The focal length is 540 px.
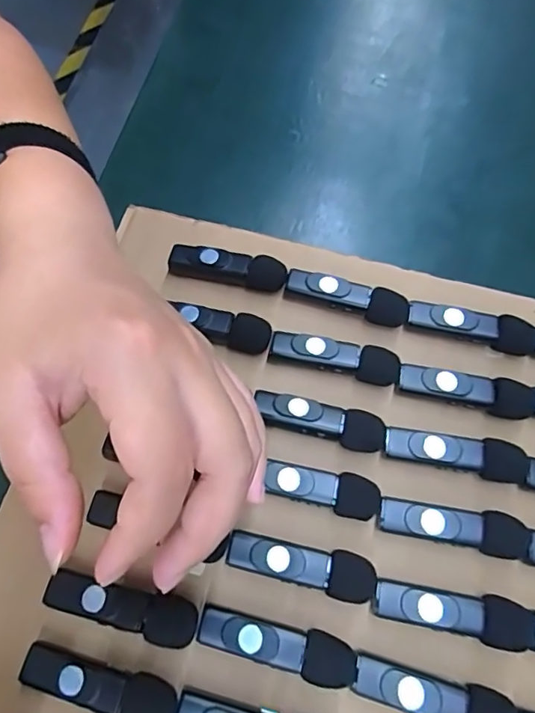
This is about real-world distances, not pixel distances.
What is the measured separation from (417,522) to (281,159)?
23.6 centimetres

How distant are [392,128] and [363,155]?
1.28 inches

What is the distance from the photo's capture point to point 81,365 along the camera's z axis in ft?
0.54

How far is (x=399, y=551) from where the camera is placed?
26.6cm

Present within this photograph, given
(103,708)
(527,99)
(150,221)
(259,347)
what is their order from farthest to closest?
(527,99), (150,221), (259,347), (103,708)

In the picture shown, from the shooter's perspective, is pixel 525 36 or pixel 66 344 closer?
pixel 66 344

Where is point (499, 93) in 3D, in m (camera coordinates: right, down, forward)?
(0.165, -0.189, 0.368)

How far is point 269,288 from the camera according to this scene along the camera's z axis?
0.962ft

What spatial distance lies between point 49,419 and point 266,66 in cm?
31.5

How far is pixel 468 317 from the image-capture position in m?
0.28

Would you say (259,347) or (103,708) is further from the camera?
(259,347)

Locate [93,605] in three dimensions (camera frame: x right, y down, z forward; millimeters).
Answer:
(-74, 103, 240)

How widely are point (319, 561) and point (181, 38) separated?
36.2 cm

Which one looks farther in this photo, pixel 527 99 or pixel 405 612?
pixel 527 99

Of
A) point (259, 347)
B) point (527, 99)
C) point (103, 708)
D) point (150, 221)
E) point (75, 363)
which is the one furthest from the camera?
point (527, 99)

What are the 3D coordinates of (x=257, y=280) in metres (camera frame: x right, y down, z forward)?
(-0.006, -0.043, 0.292)

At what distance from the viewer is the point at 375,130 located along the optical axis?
0.36 metres

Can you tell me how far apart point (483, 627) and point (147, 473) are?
169 millimetres

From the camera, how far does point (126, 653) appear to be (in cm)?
24.8

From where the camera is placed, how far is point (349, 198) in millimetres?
347

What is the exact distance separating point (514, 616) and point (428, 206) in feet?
0.75

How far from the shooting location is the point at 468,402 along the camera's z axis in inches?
10.70

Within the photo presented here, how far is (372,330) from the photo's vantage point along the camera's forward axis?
29.2 cm
